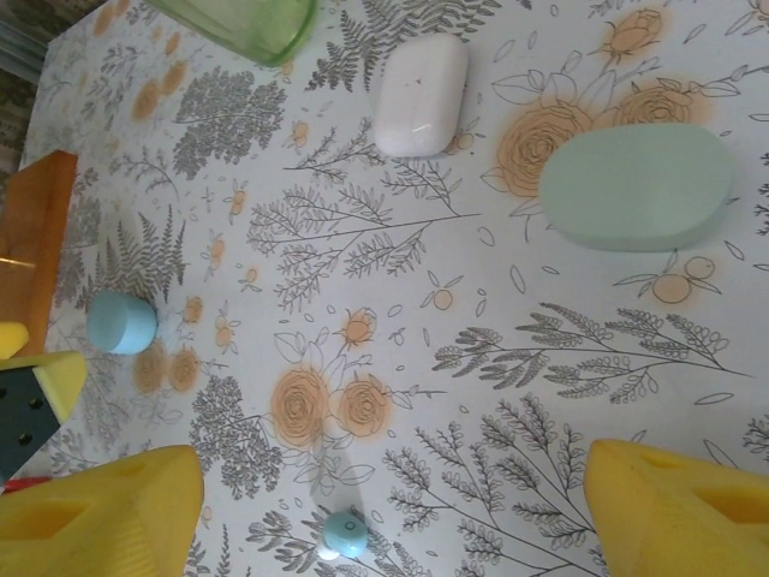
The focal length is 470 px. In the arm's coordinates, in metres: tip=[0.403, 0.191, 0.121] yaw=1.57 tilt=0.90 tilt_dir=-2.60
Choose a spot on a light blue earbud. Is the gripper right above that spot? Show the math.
Light blue earbud: at (345, 533)
Where the gripper would land: (545, 447)
Gap right in the image ~ -0.087 m
Gap up in the image ~ -0.035 m
Image right, in the arm's axes = (cos(yaw), sin(yaw)) = (cos(1.57), sin(1.57)) = (0.001, 1.000)
Image up, in the arm's axes = (-sin(yaw), cos(yaw)) = (-1.000, 0.001)
Move = gap right * image right + gap up * image up = -0.087 * (0.001, 1.000) + (-0.035) * (-1.000, 0.001) = (0.035, -0.087) m
Goal = tip + move = (0.403, 0.191) + (0.035, -0.087) = (0.438, 0.104) m
Length of the move = sqrt(0.035**2 + (-0.087)**2) = 0.094 m
Lined up (within 0.02 m)? 0.094 >= 0.02, so no
